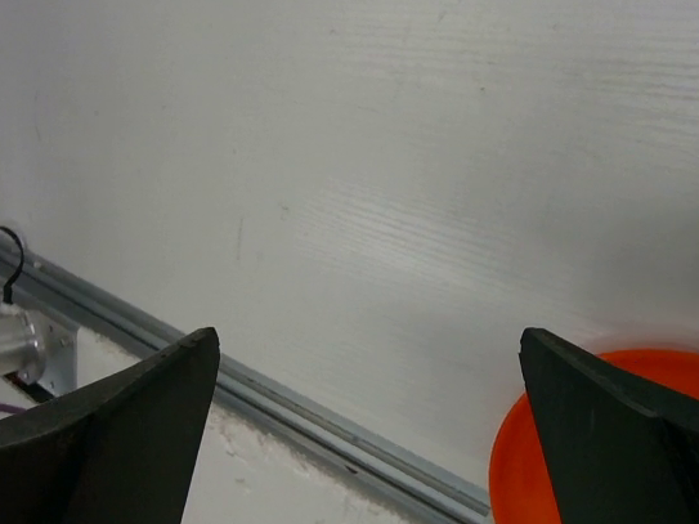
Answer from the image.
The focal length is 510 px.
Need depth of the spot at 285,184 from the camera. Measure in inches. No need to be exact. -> 12
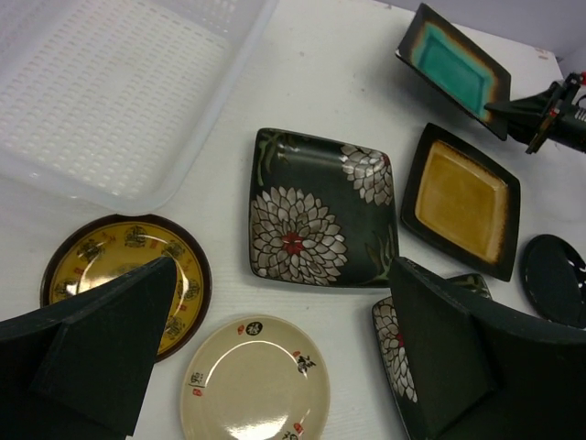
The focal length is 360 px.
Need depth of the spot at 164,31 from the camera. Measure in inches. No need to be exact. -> 18
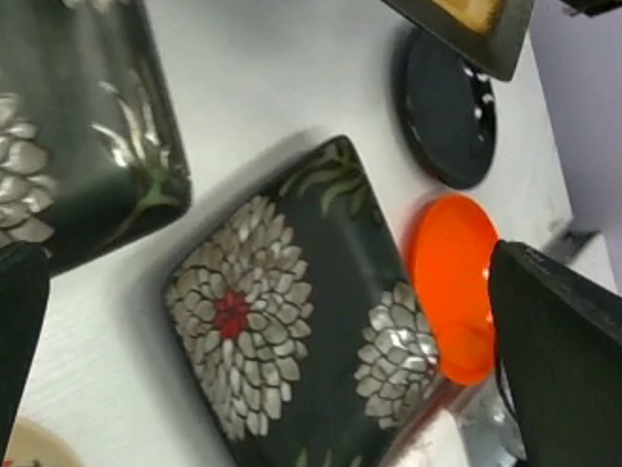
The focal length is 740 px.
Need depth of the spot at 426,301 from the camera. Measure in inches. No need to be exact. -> 23
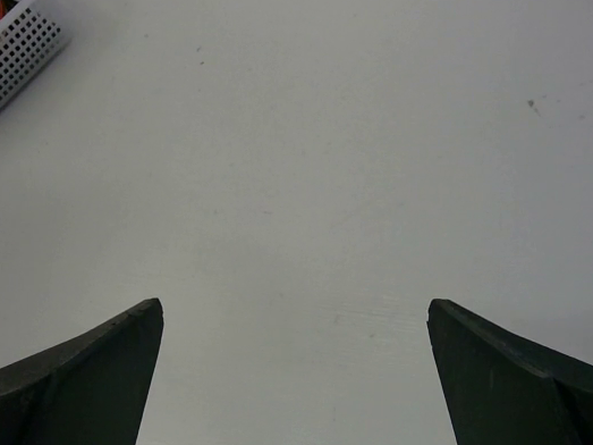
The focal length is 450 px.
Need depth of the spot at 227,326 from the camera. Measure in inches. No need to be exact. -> 18
